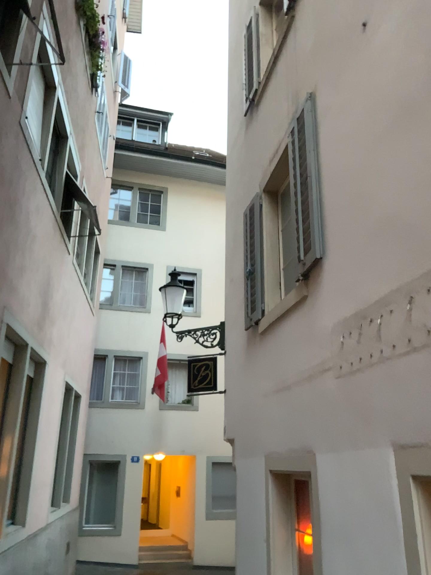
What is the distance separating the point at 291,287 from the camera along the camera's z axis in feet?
14.1

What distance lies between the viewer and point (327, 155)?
3703mm

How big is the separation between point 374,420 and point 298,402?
4.02ft

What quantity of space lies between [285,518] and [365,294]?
8.53ft

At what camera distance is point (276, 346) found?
4.65 m

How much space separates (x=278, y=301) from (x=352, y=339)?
71.0 inches

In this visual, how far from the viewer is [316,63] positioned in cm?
412

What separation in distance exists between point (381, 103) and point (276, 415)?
2779 millimetres

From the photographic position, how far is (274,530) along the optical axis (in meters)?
4.41

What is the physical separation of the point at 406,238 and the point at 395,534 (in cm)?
153

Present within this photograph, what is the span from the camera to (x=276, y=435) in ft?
14.2

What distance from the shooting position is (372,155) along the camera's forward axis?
2.99m

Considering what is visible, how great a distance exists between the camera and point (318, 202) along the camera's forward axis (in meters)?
3.74

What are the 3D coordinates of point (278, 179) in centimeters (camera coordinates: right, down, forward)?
(66, -105, 497)

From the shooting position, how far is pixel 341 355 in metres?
3.19

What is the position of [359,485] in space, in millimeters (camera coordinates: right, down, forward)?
(843, 1187, 2803)

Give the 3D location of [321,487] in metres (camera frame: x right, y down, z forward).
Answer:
(0.73, 1.42, 3.31)
